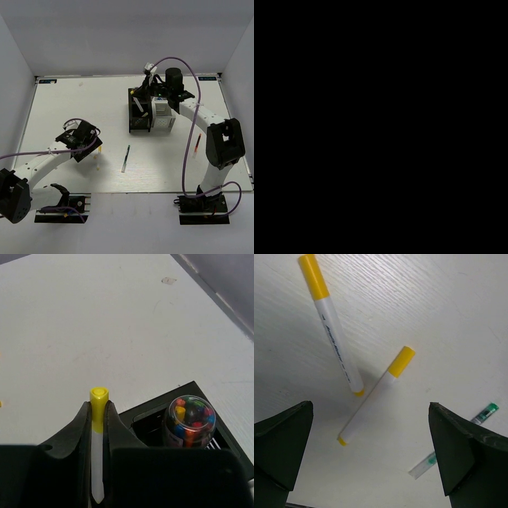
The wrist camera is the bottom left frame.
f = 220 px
TCP lateral offset to the black holder @ [151, 406] ... 50 millimetres to the right
remaining stroke from the jaw tips to the black holder @ [151, 406] ... 46 millimetres
